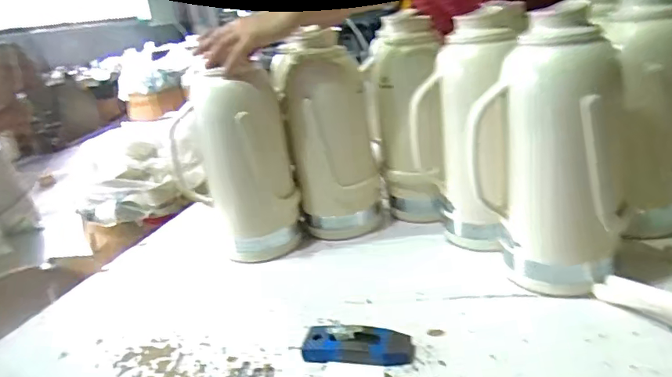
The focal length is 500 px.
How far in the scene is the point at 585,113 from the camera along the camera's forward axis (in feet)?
1.934

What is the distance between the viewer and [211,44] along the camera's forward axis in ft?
2.566

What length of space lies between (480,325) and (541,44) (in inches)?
14.52

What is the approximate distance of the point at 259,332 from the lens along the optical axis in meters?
0.709

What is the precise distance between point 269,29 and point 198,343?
1.611ft

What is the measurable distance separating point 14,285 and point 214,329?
2.444 feet

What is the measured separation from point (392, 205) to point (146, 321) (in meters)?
0.496

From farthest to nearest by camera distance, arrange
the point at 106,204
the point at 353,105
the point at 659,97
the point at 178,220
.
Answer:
1. the point at 106,204
2. the point at 178,220
3. the point at 353,105
4. the point at 659,97

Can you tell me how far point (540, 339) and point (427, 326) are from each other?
5.52 inches

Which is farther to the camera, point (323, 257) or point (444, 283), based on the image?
point (323, 257)

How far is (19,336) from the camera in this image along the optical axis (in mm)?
752

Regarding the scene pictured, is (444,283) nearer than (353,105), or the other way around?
(444,283)

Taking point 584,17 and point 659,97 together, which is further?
point 659,97

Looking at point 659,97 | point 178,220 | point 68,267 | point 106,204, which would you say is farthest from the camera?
point 106,204

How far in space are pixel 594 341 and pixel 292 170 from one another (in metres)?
0.558

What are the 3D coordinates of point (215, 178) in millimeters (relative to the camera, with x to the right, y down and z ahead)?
(-207, -17, 852)

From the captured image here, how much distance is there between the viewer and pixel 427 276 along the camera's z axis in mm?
788

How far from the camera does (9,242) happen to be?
222.6cm

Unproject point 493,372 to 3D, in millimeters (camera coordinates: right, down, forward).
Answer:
(182, 213, 572)

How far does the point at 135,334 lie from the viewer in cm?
73.7

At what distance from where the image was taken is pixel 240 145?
0.821m

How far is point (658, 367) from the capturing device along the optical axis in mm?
543

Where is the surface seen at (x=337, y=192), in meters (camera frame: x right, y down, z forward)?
(0.004, 0.008, 0.912)
